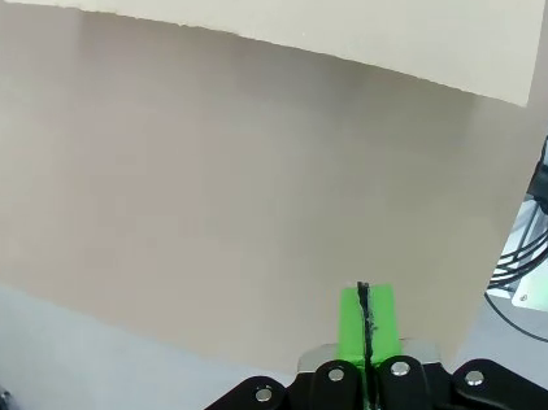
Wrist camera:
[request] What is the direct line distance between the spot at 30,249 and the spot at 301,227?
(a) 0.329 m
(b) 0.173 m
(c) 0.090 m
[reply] (a)
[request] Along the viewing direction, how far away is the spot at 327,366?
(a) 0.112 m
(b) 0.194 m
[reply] (a)
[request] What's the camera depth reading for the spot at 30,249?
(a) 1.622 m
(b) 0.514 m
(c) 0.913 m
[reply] (b)
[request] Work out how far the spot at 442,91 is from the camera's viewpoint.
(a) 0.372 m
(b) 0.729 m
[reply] (a)
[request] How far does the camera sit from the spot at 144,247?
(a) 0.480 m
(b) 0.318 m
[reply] (a)
